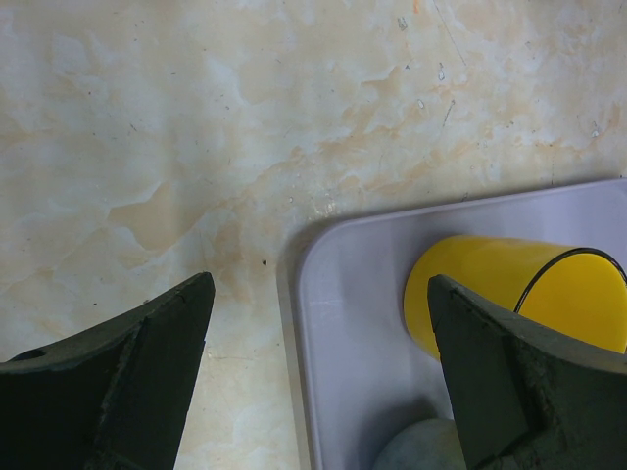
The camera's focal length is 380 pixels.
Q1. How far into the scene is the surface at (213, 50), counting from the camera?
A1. 18.6 centimeters

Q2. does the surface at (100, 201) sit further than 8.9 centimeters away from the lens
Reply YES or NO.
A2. YES

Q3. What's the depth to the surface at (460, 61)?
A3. 24.3 centimeters

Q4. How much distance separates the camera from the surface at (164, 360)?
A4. 10.4 centimeters

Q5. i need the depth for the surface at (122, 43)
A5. 17.1 centimeters

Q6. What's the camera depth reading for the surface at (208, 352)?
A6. 20.1 centimeters

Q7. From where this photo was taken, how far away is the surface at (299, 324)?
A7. 21.5 centimeters

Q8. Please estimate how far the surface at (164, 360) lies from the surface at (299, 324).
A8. 11.6 centimeters

